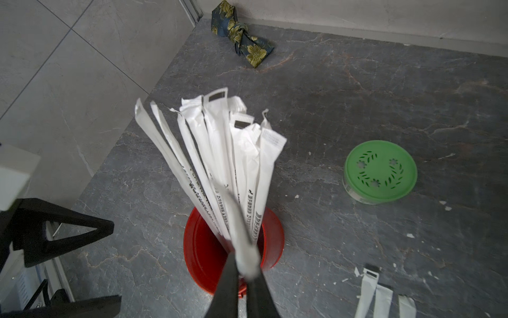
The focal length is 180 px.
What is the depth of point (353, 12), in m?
0.32
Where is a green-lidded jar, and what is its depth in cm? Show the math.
Position in the image: (380, 167)
Edges: (379, 140), (379, 203)
Span in pixels = 203 - 140 = 63 px
Real span: about 6.9 cm
Distance from the camera = focal length * real span / span in pixels = 180 * 6.9 / 63 = 19.7 cm
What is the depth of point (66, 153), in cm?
48.1
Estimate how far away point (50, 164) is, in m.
0.46
